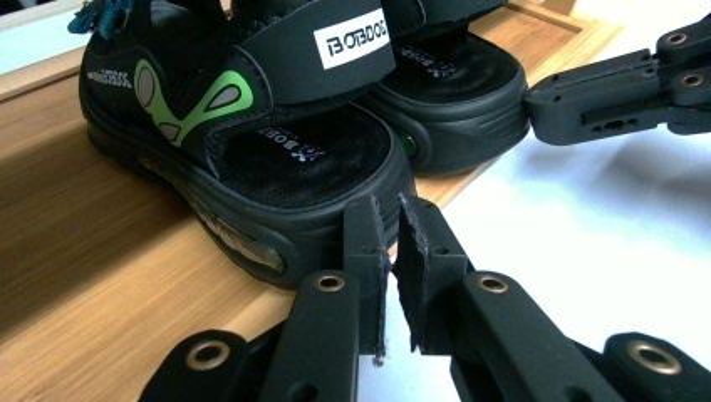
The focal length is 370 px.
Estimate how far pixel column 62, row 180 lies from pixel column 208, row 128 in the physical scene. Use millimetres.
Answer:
My estimate is 104 millimeters.
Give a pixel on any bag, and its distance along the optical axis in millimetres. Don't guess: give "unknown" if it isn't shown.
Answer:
unknown
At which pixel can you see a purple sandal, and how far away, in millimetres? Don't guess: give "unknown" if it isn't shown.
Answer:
unknown
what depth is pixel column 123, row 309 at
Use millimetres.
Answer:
128 millimeters from the camera.
